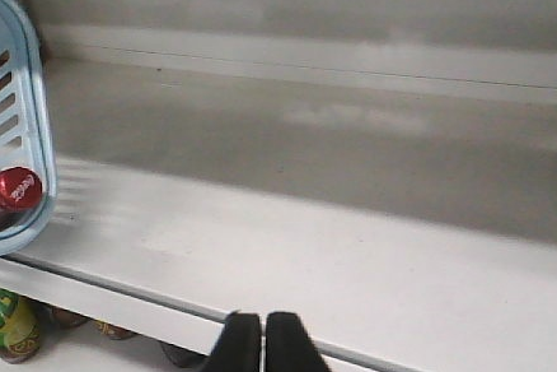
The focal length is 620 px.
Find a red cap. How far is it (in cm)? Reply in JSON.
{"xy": [15, 190], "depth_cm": 42.8}
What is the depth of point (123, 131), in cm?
67.4
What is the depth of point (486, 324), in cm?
38.7
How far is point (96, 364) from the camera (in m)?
0.81
